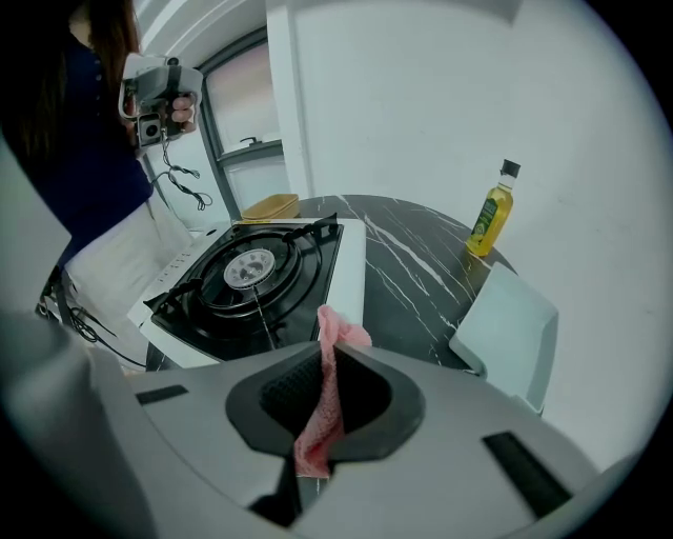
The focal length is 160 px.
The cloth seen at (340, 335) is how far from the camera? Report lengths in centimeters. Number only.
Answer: 10.9
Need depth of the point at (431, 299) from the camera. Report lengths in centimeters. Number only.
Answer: 22.8
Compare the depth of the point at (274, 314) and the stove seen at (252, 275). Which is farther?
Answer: stove seen at (252, 275)
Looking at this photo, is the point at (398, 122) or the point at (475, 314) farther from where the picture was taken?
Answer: point at (398, 122)
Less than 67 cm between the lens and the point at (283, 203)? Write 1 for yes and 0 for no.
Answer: 1
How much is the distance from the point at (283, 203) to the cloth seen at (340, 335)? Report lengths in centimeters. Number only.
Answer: 49.4
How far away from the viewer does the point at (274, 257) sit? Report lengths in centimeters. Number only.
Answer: 19.7
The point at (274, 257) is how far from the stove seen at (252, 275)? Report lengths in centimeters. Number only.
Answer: 3.6
